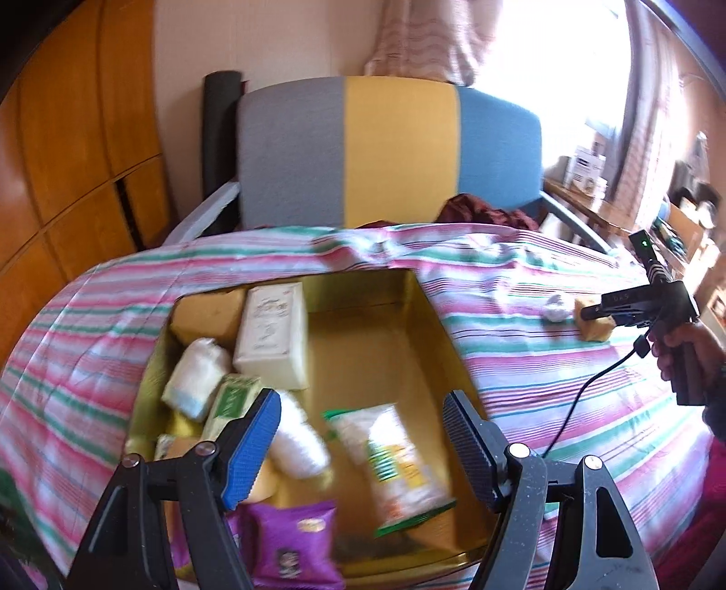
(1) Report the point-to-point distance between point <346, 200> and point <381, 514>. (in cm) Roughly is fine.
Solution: 89 cm
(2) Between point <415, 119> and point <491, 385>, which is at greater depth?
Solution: Point <415, 119>
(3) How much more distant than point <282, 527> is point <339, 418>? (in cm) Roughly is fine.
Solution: 7 cm
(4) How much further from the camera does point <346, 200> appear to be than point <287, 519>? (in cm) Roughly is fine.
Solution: 73 cm
